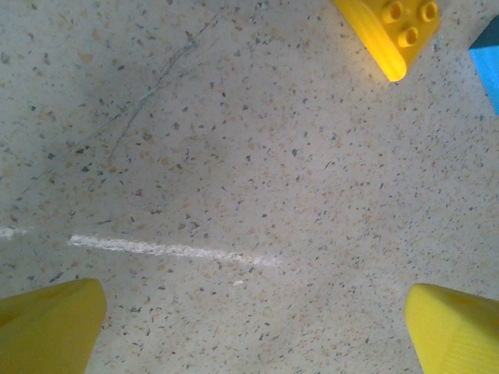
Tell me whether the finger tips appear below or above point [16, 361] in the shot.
The finger tips appear above point [16, 361] in the shot.

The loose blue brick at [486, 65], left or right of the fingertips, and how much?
Best guess: 15.3 centimeters right.

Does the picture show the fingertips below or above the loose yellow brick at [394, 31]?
The fingertips appear below the loose yellow brick at [394, 31] in the picture.

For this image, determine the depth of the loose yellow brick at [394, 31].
Around 15.1 centimeters.

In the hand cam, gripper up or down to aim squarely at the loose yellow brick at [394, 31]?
Move the hand up.

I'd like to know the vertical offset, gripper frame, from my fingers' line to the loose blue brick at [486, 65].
That's 5.4 centimeters up, gripper frame.

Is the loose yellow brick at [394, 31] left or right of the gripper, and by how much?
It comes to 7.0 centimeters right.

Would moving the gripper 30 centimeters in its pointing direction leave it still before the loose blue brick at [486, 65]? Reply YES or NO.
NO

